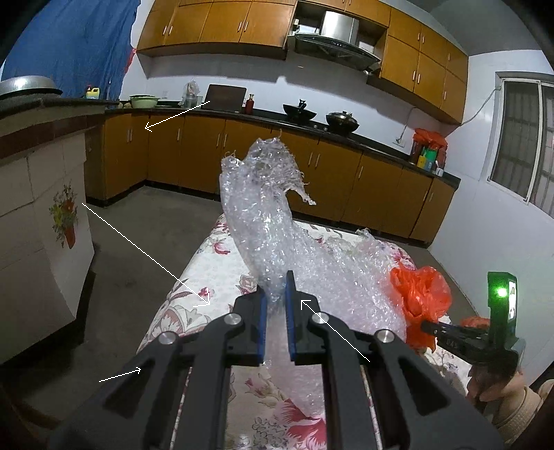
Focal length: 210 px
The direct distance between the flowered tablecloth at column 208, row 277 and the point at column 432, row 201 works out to 220 centimetres.
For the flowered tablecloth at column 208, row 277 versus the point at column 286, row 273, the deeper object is the flowered tablecloth at column 208, row 277.
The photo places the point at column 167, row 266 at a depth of 101 centimetres.
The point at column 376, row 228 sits 189 centimetres from the camera.
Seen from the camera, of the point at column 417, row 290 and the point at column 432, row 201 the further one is the point at column 432, row 201.
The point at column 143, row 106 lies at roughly 165 centimetres from the camera.
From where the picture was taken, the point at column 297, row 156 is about 165 centimetres away.
